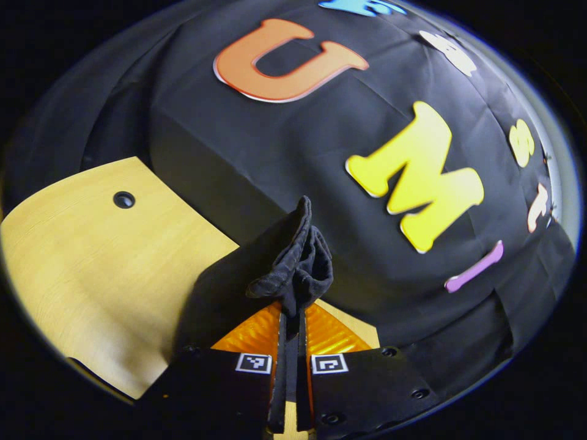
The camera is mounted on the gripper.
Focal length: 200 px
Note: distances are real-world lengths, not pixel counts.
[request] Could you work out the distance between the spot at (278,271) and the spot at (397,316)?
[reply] Best guess: 29.3 in.
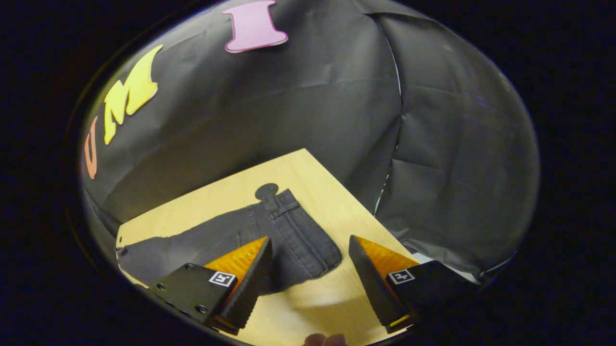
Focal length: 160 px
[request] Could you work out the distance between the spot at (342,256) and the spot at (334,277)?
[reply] Best guess: 1.3 in.
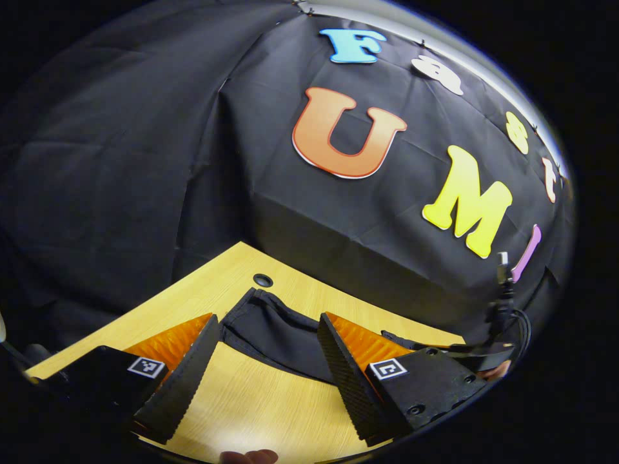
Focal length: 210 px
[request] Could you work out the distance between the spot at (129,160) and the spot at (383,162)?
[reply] Best guess: 27.1 in.
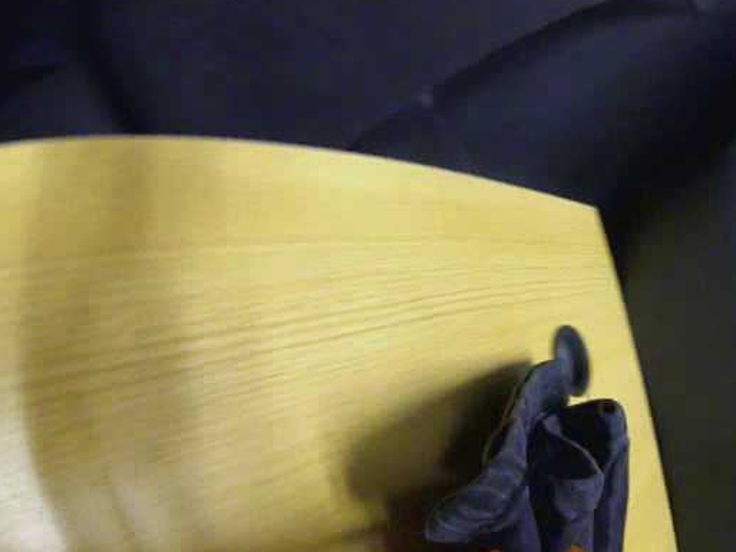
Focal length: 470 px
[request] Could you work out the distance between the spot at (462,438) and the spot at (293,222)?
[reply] Best guess: 5.3 in.
